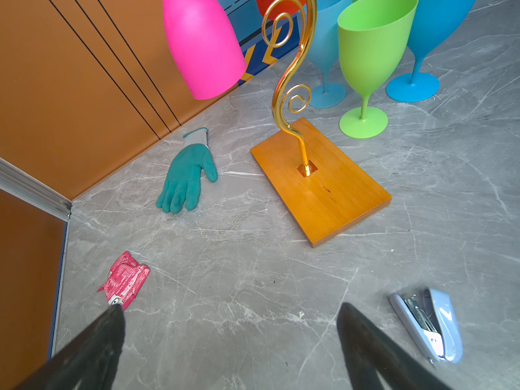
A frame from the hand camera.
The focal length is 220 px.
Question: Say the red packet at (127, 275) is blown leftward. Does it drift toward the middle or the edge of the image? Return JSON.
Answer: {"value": "the edge"}

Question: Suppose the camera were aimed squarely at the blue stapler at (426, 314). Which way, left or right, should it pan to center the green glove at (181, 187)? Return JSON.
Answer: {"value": "left"}

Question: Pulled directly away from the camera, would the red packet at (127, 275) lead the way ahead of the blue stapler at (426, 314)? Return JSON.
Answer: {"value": "yes"}

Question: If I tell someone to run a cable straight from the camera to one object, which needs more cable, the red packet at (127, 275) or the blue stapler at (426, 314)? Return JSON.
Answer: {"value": "the red packet"}

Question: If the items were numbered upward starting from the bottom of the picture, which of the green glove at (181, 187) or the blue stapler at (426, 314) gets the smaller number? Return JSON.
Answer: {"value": "the blue stapler"}

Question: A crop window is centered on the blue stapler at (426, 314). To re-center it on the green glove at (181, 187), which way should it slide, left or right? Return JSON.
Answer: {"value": "left"}

